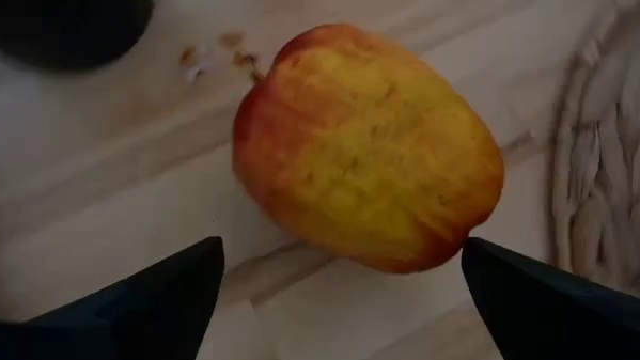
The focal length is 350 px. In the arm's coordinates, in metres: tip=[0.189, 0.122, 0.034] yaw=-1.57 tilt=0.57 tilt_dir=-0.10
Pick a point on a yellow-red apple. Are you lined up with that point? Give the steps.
Yellow-red apple: pixel (368, 151)
Where the gripper would land: (349, 255)
Error right in the image ≈ 0.002 m
Error up in the image ≈ 0.027 m
Image right, in the arm's axes = (cos(yaw), sin(yaw)) = (cos(-1.57), sin(-1.57)) = (0.001, -1.000)
Image up, in the arm's axes = (-sin(yaw), cos(yaw)) = (1.000, 0.001)
Move = error right × image right + error up × image up = 0.002 × (0.001, -1.000) + 0.027 × (1.000, 0.001) = (0.027, -0.002) m
Goal = tip + move = (0.189, 0.122) + (0.027, -0.002) = (0.216, 0.120) m
Length of the move = √(0.027² + (-0.002)²) = 0.027 m
Lined up (within 0.02 m)? 0.027 ≥ 0.02, so no
